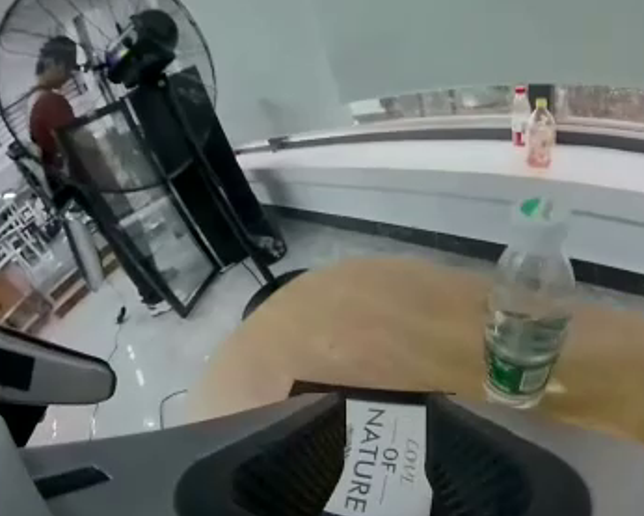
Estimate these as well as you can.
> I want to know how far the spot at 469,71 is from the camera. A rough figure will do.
It's 83 cm away.
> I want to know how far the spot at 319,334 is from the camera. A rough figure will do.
It's 45 cm away.
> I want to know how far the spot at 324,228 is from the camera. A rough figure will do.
It's 189 cm away.
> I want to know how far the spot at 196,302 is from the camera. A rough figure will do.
It's 182 cm away.
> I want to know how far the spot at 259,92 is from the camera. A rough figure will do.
It's 184 cm away.
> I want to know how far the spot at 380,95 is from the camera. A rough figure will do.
It's 118 cm away.
